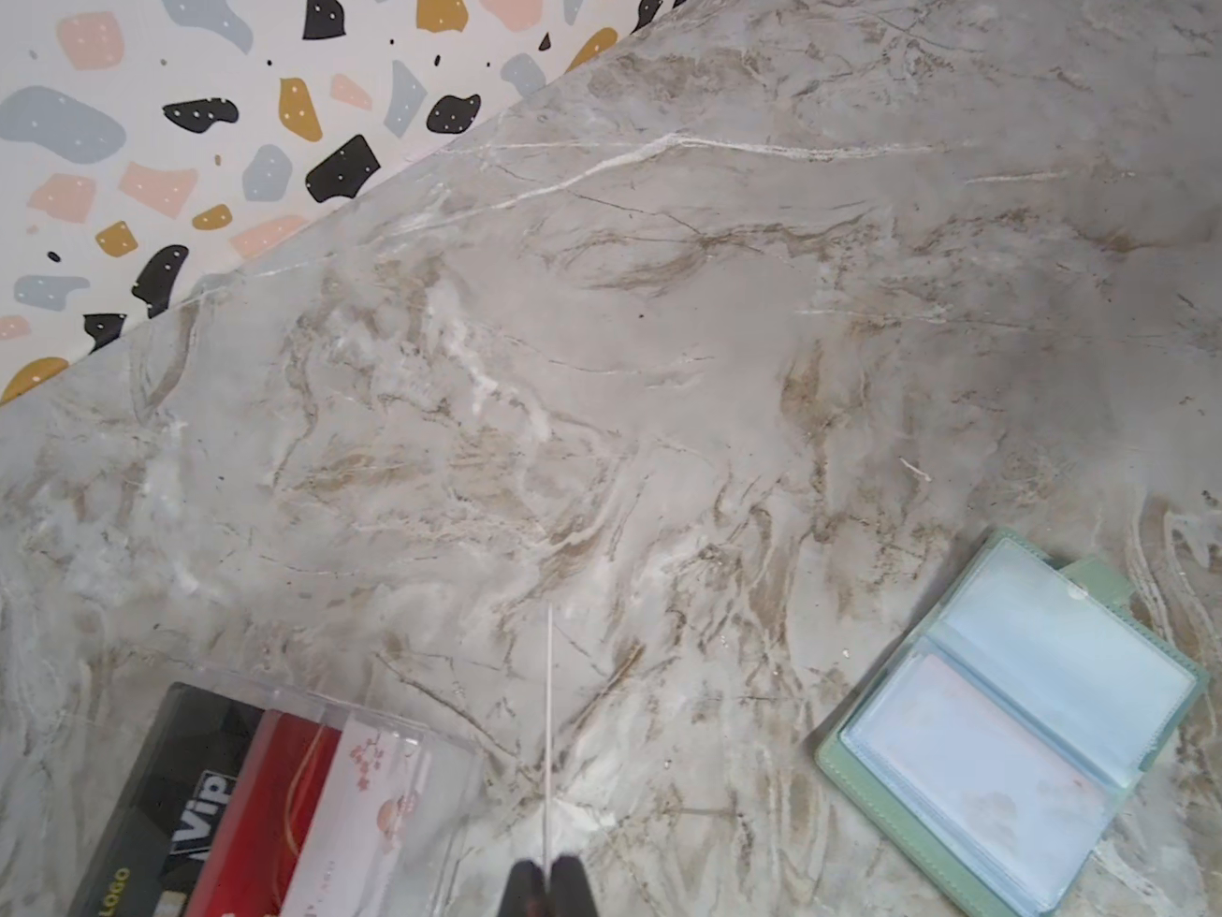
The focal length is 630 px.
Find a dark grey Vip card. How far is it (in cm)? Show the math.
Pixel: (159, 834)
Edge pixels: (118, 802), (212, 841)
Apparent size = √((212 - 118)² + (841 - 802)²) = 102 px
Physical size ≈ 3.7 cm
Depth = focal length × physical size / apparent size = 630 × 3.7 / 102 = 22.9 cm
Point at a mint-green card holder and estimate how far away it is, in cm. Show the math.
Pixel: (996, 744)
Edge pixels: (913, 862), (1132, 589)
Apparent size = √((1132 - 913)² + (862 - 589)²) = 350 px
Physical size ≈ 16.5 cm
Depth = focal length × physical size / apparent size = 630 × 16.5 / 350 = 29.7 cm
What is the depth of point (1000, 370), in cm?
36.8
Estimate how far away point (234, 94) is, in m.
0.40
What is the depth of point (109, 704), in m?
0.33
